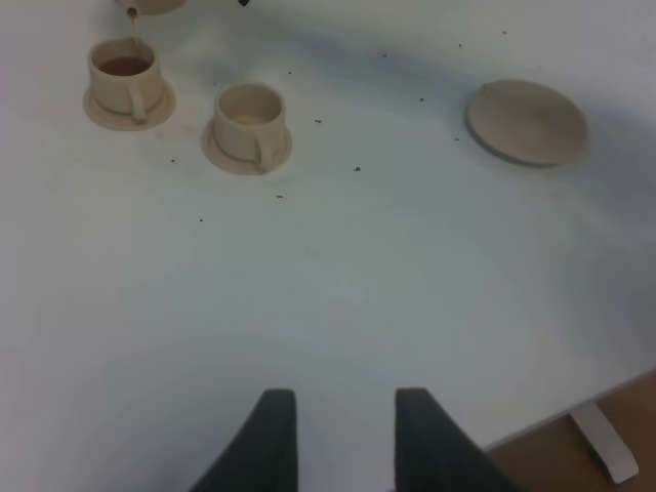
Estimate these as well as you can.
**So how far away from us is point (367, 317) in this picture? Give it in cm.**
40.4

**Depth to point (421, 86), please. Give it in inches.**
22.2

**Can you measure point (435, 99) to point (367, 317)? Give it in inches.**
9.5

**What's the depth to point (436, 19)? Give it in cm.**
63.0

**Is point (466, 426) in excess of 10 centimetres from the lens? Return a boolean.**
True

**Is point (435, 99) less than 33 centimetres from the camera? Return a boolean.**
False

